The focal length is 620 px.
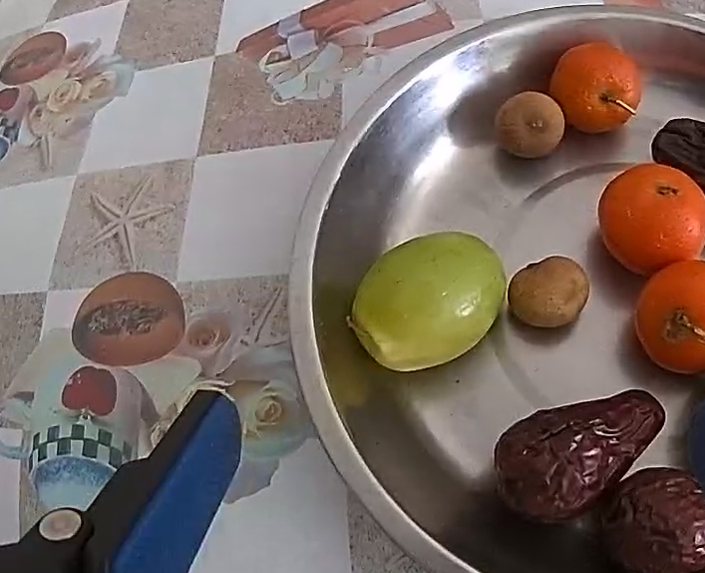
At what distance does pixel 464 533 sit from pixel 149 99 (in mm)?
240

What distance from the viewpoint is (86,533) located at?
76mm

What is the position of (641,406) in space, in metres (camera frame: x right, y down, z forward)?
(0.083, 0.037, 0.162)

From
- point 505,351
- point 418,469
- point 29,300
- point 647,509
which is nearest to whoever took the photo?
point 647,509

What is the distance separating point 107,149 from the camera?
27.3cm

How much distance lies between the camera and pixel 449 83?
22.2 cm

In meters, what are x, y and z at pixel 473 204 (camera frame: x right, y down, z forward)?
(0.045, -0.031, 0.224)

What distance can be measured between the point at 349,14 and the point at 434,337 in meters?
0.177

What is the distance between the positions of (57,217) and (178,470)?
21.1 centimetres

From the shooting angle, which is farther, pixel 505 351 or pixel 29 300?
pixel 29 300

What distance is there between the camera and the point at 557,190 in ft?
0.723

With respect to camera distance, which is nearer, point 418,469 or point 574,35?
point 418,469

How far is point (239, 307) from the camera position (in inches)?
8.86

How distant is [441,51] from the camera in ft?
0.717

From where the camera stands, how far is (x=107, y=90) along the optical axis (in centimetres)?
29.1

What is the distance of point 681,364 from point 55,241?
0.839ft

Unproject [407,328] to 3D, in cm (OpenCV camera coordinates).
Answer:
(1.6, 1.2, 17.7)

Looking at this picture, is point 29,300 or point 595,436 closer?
point 595,436

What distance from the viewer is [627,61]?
205 millimetres

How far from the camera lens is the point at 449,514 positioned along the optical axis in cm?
16.3

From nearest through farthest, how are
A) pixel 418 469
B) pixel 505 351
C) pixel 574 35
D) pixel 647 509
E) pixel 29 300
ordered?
pixel 647 509 → pixel 418 469 → pixel 505 351 → pixel 574 35 → pixel 29 300

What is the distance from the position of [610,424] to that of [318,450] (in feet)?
0.304

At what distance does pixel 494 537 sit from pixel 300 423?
0.242 feet
